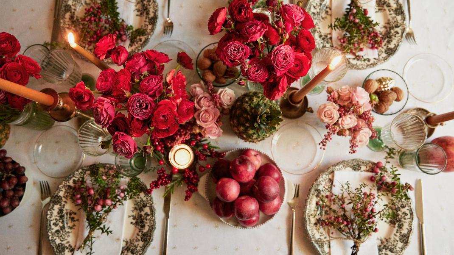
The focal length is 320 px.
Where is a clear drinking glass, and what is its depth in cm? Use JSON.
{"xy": [55, 65], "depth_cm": 76.8}
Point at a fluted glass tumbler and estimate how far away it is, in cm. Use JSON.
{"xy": [424, 159], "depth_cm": 76.9}
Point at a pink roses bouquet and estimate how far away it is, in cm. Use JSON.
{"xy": [348, 116], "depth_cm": 69.7}
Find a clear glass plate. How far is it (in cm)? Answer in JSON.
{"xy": [297, 148], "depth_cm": 78.8}
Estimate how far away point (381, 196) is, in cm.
78.9
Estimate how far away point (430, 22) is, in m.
0.848
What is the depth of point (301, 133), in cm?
79.2
